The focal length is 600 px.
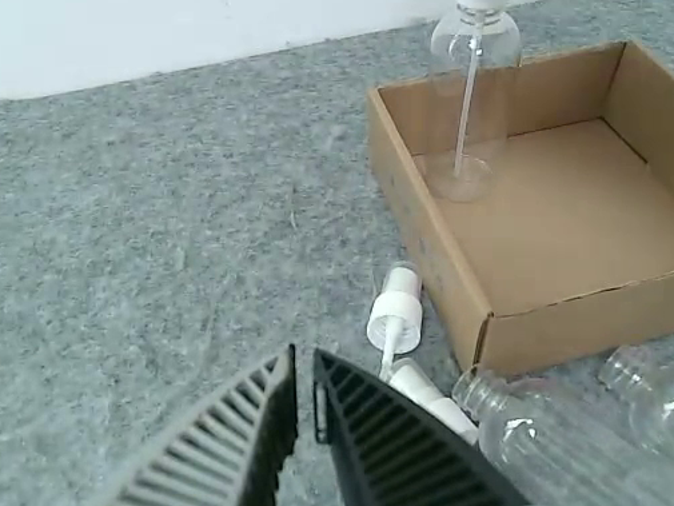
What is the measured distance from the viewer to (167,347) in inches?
12.42

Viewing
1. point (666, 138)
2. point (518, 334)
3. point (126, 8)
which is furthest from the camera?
point (126, 8)

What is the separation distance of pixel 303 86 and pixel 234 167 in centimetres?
10.5

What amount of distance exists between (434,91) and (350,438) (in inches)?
10.58

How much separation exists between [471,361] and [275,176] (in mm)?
197

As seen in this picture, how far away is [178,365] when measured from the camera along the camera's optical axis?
308 mm

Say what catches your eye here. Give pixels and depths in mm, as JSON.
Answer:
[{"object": "cardboard box", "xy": [605, 313], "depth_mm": 255}, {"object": "tabletop", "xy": [136, 273], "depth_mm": 353}]

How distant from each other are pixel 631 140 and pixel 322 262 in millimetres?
217

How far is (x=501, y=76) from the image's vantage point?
31.2cm

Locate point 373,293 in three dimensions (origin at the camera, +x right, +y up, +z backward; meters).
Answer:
(0.020, -0.022, -0.330)

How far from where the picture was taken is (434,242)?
285 mm

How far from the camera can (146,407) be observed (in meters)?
0.292

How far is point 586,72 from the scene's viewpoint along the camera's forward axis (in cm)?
37.7

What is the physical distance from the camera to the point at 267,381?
11.8cm

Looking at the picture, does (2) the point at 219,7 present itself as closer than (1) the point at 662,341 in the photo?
No

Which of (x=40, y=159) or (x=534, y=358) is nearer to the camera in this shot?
(x=534, y=358)

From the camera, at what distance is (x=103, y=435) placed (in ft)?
0.932

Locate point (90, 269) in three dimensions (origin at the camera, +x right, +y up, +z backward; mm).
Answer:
(-143, -9, -358)
